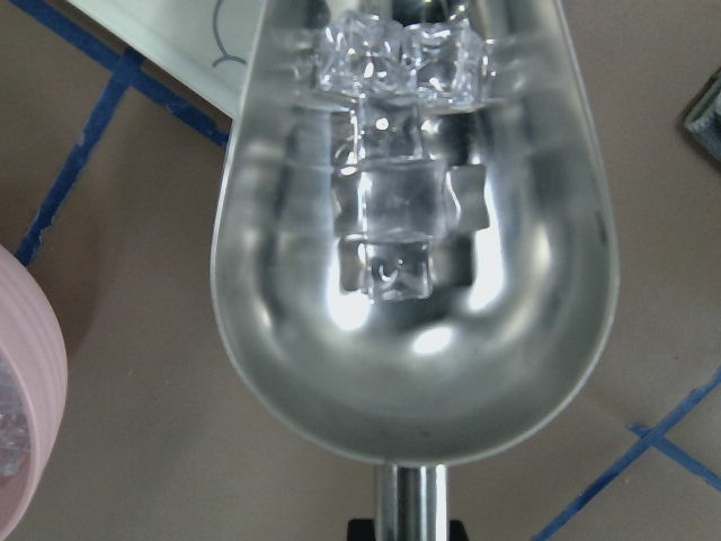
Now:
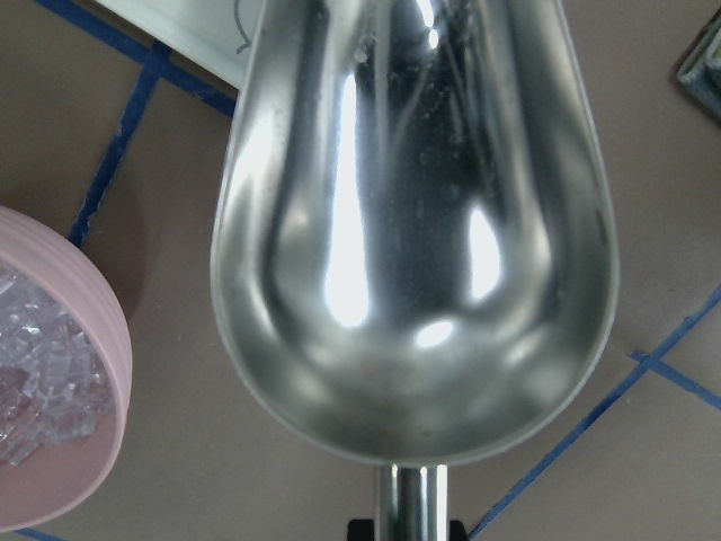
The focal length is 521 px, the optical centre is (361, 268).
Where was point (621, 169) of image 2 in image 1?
[623, 220]
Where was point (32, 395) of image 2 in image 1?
out of view
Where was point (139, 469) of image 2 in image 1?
[74, 519]
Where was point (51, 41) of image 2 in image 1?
[17, 40]
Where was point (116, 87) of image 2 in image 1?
[82, 93]
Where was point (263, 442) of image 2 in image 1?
[215, 498]
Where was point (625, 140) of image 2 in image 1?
[628, 189]
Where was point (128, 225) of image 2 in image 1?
[83, 243]
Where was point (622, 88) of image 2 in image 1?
[626, 133]
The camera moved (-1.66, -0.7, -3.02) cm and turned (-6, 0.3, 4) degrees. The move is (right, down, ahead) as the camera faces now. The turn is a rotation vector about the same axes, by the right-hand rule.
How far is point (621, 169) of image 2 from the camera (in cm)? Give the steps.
In image 1: (623, 220)
Lens distortion: small
Corrected for the turn = (623, 220) rotated by (6, -0.3, -4) degrees = (618, 146)
Parallax in y = 146 - 169 = -23 px
Pixels from centre = 146 - 268 = -122 px
Depth = (focal length * move down - pixels from centre * move ahead) / parallax = (521 * (-0.7) - (-122) * (-3.02)) / (-23) = (-364.7 - 368.44) / (-23) = -733.14 / (-23) = 31.9 cm
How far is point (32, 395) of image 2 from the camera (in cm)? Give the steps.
In image 1: out of view, so can't triangulate
Depth ~ 29.5 cm
